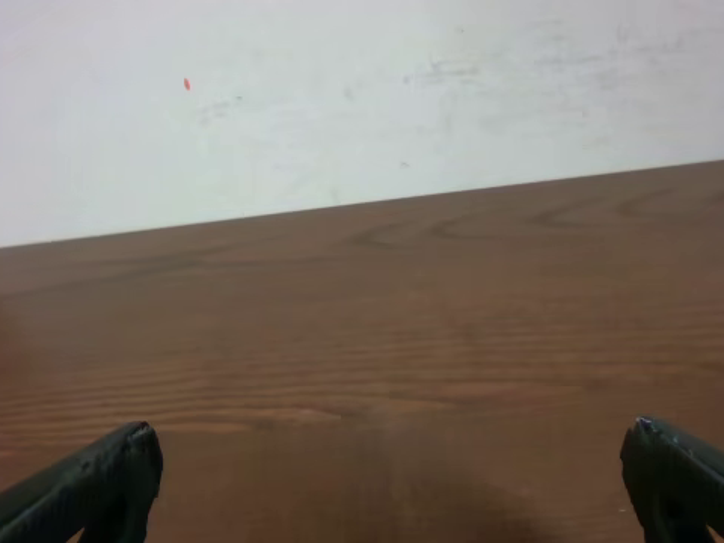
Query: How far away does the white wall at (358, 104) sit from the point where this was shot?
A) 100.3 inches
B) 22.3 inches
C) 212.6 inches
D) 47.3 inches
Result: B
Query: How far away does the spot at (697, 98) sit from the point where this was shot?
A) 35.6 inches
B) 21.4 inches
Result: B
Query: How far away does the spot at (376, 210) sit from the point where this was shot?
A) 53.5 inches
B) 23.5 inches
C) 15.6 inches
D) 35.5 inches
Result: B
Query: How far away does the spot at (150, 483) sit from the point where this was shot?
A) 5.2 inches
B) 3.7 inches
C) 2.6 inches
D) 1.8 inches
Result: B
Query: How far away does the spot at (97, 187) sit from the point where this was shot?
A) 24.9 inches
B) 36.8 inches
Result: A
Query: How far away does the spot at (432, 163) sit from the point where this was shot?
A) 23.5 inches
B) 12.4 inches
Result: A
